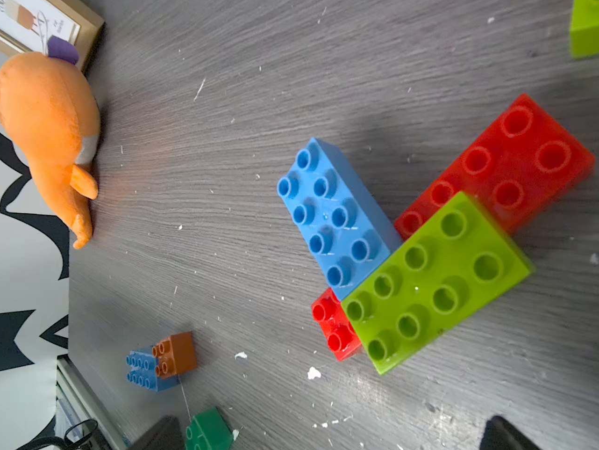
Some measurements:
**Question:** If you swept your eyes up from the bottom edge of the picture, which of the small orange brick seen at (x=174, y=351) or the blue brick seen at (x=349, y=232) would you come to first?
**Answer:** The small orange brick.

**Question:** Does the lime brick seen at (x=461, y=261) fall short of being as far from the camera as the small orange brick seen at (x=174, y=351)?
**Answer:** Yes.

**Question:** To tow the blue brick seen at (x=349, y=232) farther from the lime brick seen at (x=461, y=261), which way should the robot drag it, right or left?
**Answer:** Left.

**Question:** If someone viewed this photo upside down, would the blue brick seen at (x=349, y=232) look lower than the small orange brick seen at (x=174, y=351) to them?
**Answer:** Yes.

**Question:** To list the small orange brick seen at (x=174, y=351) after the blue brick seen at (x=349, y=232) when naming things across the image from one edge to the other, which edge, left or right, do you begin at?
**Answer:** Right.

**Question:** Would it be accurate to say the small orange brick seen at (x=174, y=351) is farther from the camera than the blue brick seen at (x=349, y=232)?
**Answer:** Yes.

